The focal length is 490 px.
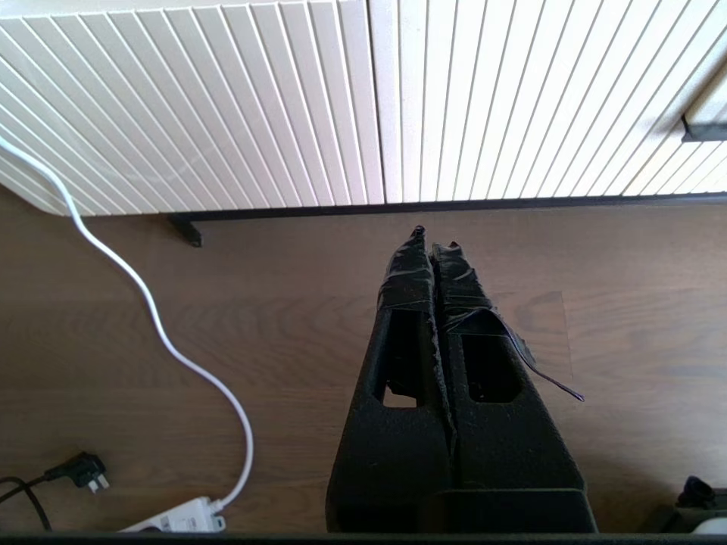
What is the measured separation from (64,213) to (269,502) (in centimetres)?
46.4

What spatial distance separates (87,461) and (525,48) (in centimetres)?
70.7

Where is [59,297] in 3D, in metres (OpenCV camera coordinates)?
(-0.468, 0.039, 0.775)

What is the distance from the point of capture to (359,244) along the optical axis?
76.5cm

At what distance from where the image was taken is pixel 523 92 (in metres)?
0.451

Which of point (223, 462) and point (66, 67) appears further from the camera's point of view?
point (223, 462)

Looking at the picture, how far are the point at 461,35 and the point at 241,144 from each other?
247mm

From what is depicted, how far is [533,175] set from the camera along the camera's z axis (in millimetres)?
583

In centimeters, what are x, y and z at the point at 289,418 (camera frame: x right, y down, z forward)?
(-10.1, 19.9, 67.8)

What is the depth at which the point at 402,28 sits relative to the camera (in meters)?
0.386

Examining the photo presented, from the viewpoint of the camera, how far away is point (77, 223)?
1.940 ft

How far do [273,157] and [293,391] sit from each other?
1.068 ft

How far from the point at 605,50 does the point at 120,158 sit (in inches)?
19.21

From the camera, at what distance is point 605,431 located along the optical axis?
636 millimetres

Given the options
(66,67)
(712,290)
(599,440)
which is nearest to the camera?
(66,67)

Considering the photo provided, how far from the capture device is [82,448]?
0.692m

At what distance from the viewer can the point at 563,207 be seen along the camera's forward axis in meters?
0.759

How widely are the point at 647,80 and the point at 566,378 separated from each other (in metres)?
0.393

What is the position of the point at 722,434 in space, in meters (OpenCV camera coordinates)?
(0.467, 0.211, 0.621)

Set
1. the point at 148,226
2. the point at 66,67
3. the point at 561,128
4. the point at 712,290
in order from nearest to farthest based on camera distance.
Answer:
the point at 66,67 → the point at 561,128 → the point at 712,290 → the point at 148,226

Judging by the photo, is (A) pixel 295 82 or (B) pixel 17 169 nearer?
(A) pixel 295 82

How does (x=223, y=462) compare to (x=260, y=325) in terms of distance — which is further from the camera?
(x=260, y=325)

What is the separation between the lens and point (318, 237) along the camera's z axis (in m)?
0.775
